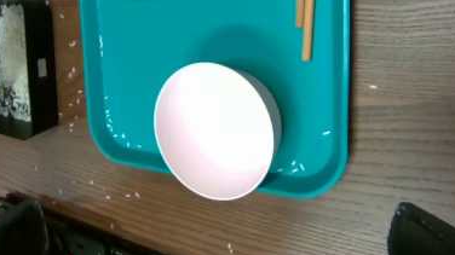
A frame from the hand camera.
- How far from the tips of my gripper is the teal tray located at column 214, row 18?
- 11.6 inches
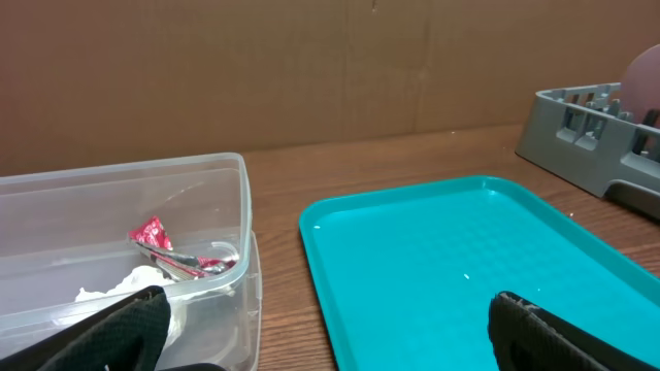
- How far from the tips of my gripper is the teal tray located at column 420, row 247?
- 11.4 inches
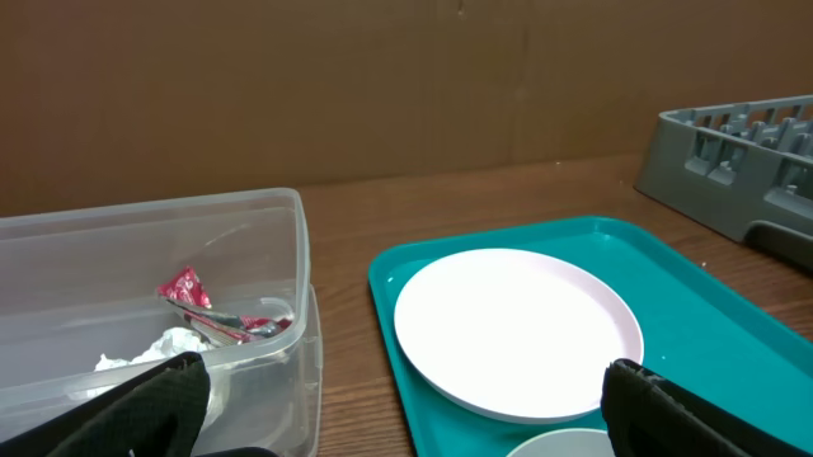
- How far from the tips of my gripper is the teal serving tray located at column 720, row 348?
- 13.3 inches
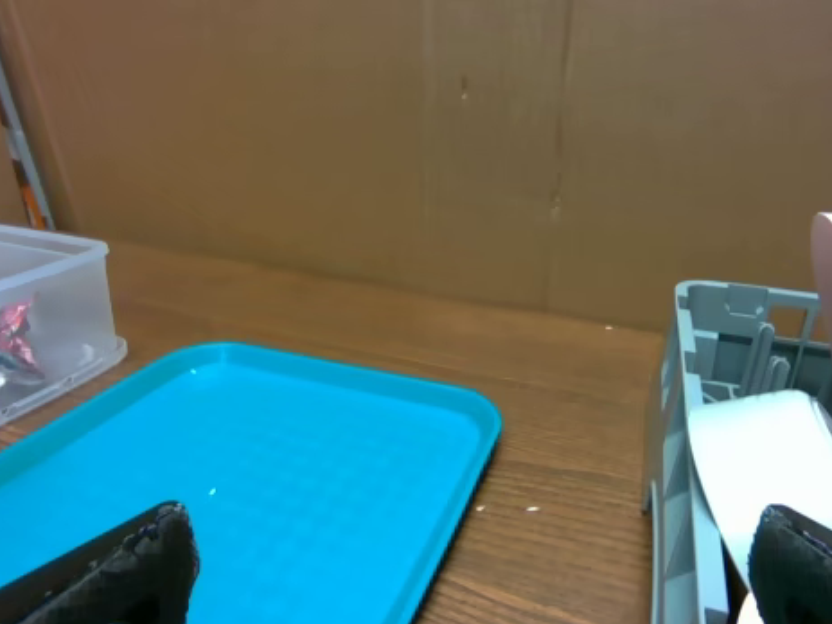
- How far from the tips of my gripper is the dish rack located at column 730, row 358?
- 16.9 inches
